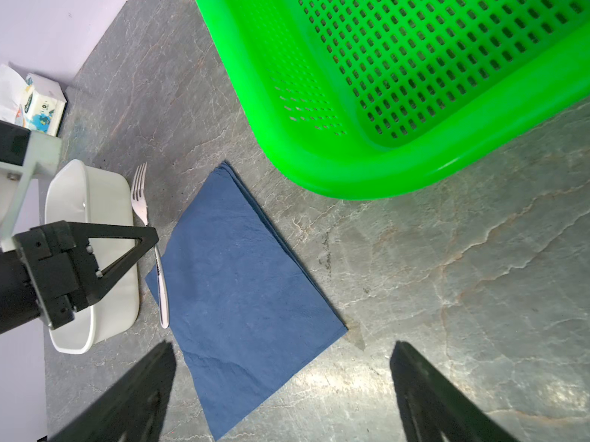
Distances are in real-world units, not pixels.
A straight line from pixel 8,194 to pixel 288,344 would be 24.5 centimetres long.
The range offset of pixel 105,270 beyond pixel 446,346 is 4.1 centimetres.
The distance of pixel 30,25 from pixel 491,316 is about 77.2 centimetres.
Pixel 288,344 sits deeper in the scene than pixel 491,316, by 6.8 centimetres.
